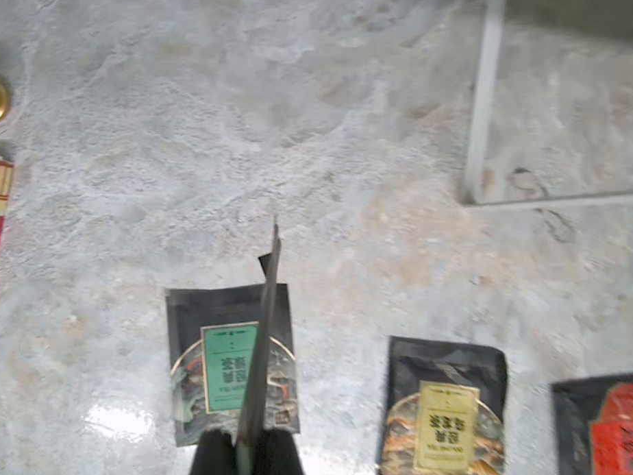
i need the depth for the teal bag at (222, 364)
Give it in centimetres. 29.7 centimetres.
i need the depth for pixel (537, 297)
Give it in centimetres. 33.6 centimetres.
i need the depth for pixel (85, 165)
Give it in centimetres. 27.7 centimetres.
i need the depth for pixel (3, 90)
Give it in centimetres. 25.9 centimetres.
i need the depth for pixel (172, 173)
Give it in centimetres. 28.8 centimetres.
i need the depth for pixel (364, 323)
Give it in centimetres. 31.5 centimetres.
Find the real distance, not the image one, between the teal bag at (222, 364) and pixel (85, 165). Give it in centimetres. 14.9 centimetres.
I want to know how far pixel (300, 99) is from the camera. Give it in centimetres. 30.1 centimetres.
